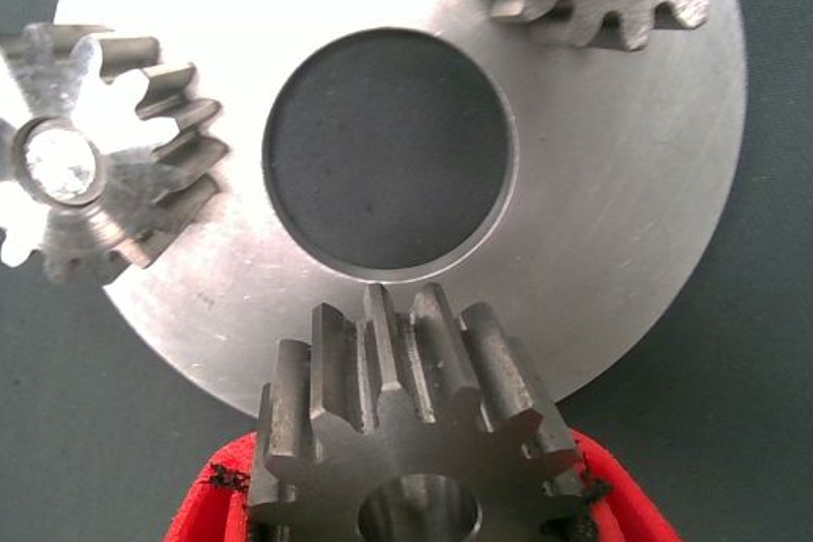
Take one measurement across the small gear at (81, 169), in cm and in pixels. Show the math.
Physical span ≈ 3.9 cm
Edges: (81, 27), (81, 267)
Span in the image = 267 − 27 = 240 px
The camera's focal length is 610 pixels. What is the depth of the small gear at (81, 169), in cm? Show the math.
Depth = focal length × physical span ÷ span in the image = 610 × 3.9 ÷ 240 = 9.9 cm
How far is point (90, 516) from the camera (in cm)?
17.2
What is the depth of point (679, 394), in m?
0.151
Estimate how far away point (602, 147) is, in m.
0.121
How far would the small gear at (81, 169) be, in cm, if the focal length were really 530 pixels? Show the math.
Depth = focal length × physical span ÷ span in the image = 530 × 3.9 ÷ 240 = 8.6 cm
